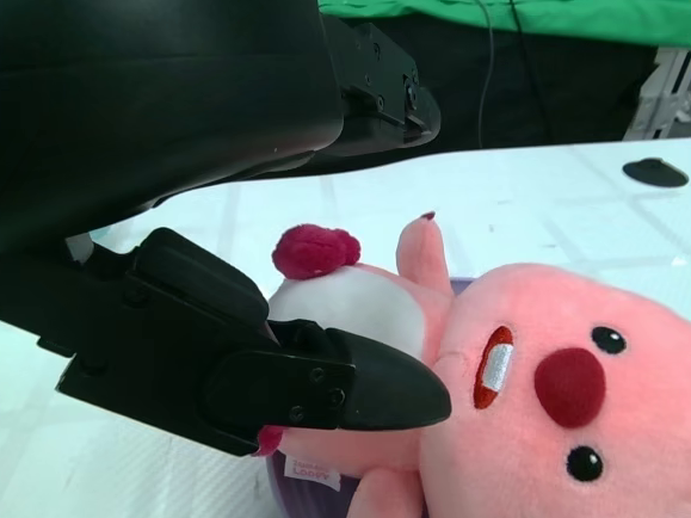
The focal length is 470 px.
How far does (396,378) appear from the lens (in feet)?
0.373

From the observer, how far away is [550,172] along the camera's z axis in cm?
48.1

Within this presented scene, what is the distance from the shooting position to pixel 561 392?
146 mm

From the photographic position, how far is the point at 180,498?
21.6cm

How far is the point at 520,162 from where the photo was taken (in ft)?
1.642

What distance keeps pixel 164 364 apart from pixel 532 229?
14.44 inches

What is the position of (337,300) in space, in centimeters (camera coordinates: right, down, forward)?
(-0.3, 1.7, 19.3)

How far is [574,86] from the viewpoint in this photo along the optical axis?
2.524ft

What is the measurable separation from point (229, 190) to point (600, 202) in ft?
1.138

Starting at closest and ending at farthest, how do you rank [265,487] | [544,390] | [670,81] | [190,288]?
[190,288] → [544,390] → [265,487] → [670,81]

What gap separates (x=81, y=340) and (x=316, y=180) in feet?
1.322

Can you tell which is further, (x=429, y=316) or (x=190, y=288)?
(x=429, y=316)

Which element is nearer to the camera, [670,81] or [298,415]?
[298,415]

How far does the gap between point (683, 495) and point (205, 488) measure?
188mm

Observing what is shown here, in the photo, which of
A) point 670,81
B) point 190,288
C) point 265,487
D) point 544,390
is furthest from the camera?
point 670,81

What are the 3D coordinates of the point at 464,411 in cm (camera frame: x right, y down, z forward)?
(3.9, 5.0, 15.3)

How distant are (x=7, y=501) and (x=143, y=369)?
0.196 meters

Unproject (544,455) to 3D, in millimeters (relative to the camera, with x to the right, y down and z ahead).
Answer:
(60, 59, 140)

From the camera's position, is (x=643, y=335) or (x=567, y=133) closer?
(x=643, y=335)

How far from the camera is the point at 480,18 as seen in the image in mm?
697

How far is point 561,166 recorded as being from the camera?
494 mm

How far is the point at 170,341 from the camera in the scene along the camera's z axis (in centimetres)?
8.5
